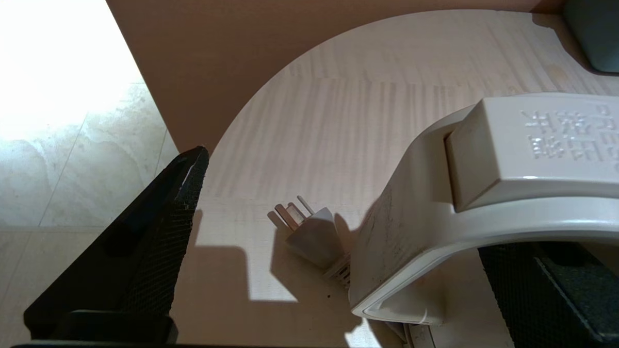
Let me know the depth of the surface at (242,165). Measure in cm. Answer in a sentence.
The camera is separated from the surface at (242,165) by 25.9 cm.

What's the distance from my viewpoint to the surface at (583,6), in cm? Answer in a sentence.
The range from the camera to the surface at (583,6) is 36.2 cm.

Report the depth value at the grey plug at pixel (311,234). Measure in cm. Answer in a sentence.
The range from the camera to the grey plug at pixel (311,234) is 21.2 cm.

